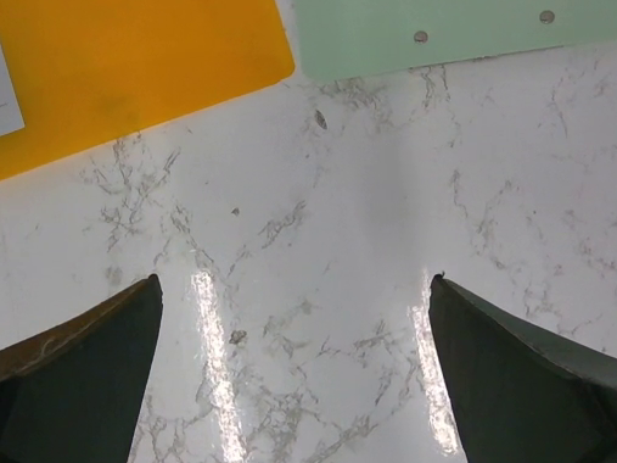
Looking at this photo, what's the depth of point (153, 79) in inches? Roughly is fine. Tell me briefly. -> I'd estimate 12 inches.
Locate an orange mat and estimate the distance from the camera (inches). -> (95, 28), 12 inches
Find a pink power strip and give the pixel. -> I don't see any pink power strip in this image.
